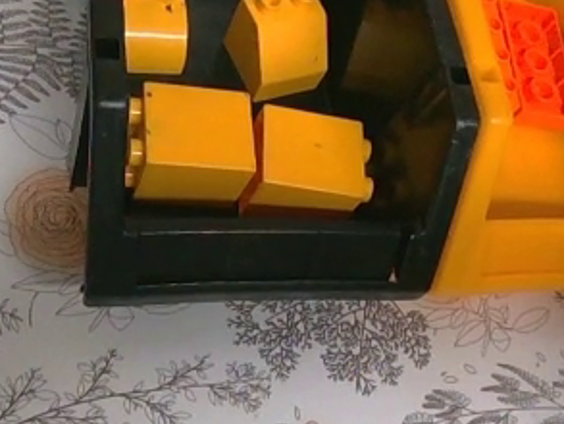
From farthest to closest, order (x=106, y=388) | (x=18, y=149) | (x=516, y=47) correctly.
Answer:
(x=516, y=47), (x=18, y=149), (x=106, y=388)

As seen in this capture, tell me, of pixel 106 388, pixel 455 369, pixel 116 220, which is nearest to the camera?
pixel 116 220

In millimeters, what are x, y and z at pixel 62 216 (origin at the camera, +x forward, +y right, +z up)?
(264, -79, -2)

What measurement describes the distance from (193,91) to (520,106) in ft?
0.52

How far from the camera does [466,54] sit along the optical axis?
0.826 feet

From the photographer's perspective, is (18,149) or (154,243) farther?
(18,149)

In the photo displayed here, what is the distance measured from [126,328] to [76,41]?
4.70 inches

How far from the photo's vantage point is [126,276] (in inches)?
8.86

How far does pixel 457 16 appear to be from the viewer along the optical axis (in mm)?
259

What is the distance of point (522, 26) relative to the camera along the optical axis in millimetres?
369

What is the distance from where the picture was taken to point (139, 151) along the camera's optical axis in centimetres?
25.1

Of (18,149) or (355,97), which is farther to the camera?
(355,97)

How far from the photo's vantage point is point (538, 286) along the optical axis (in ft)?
0.93

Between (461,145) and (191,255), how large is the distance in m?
0.09

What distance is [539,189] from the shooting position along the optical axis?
1.119 ft

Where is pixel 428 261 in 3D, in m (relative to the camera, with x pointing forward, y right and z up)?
(0.258, 0.049, -0.017)

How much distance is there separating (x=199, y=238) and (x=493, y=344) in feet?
0.46

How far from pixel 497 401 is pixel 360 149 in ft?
0.37

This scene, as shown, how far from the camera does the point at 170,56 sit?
11.59 inches

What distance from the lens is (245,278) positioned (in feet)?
0.79

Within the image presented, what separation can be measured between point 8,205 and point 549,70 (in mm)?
253

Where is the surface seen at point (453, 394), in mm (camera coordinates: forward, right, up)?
(287, 65, -70)

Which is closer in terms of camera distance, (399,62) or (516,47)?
(399,62)
